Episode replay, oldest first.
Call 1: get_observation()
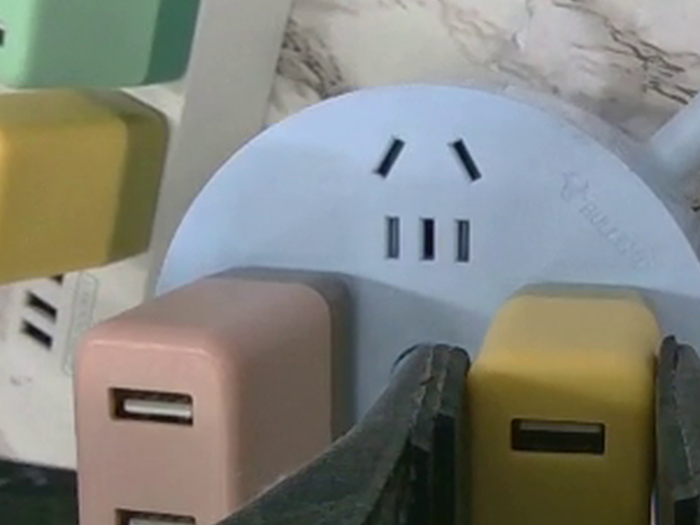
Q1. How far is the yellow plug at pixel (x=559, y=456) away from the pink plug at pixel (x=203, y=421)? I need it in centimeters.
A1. 4.9

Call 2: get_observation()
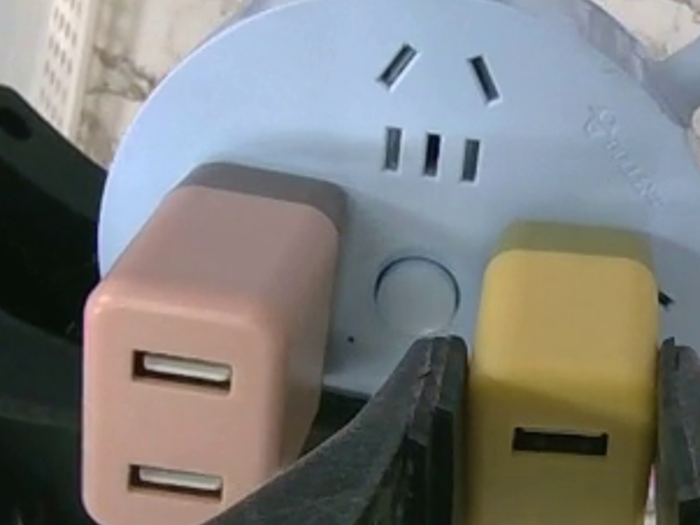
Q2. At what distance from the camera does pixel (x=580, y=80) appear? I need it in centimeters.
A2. 14.8

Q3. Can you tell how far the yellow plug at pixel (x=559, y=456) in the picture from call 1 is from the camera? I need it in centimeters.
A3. 12.9

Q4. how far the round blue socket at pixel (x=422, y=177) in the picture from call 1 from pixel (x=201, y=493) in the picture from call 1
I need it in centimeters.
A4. 6.3

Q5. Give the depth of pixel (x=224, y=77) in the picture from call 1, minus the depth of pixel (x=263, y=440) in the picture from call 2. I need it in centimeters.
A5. 13.3

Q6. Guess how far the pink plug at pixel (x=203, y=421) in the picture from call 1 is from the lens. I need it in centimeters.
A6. 14.7

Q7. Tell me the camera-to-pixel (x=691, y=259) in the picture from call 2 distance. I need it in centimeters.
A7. 15.7

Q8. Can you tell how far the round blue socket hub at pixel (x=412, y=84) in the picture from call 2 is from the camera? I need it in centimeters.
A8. 15.4

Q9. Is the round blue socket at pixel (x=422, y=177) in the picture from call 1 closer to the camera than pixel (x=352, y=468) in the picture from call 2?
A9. no

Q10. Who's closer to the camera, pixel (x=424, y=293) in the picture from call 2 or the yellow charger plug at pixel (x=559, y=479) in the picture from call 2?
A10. yellow charger plug at pixel (x=559, y=479) in the picture from call 2

